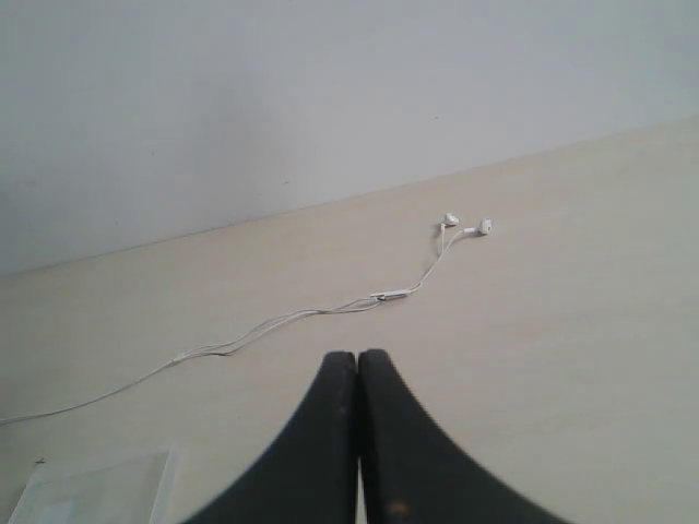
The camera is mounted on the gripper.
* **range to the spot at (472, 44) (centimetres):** 62.3
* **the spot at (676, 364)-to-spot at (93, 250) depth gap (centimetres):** 44.9
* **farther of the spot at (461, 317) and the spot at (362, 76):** spot at (362, 76)
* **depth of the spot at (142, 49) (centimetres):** 64.5
